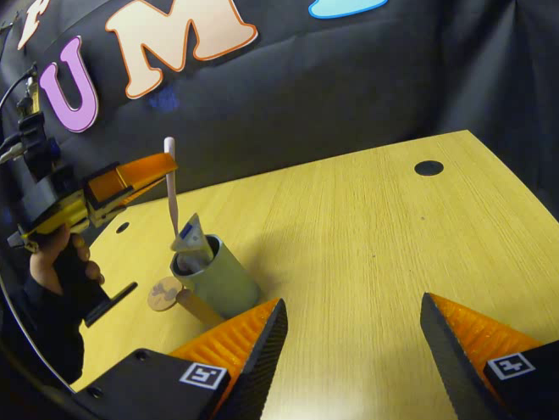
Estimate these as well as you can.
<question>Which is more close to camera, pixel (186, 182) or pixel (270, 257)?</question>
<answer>Pixel (270, 257)</answer>
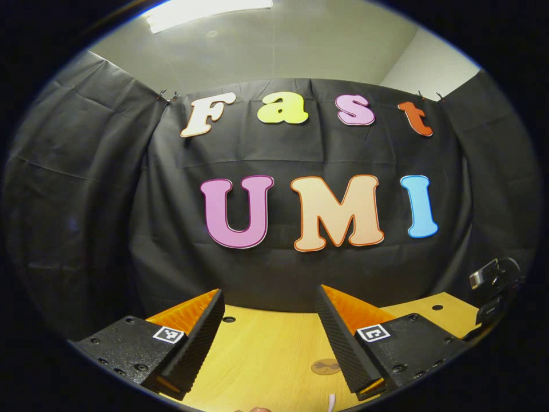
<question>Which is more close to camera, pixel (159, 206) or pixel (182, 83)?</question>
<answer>Pixel (159, 206)</answer>
